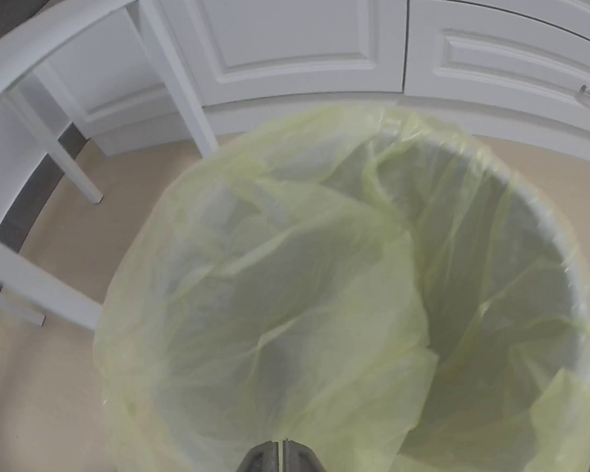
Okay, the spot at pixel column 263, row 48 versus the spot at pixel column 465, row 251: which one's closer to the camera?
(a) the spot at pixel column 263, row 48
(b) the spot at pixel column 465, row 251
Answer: b
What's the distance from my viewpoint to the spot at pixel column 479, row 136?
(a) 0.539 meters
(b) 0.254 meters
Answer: a
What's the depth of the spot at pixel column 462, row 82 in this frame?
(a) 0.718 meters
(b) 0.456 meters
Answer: b
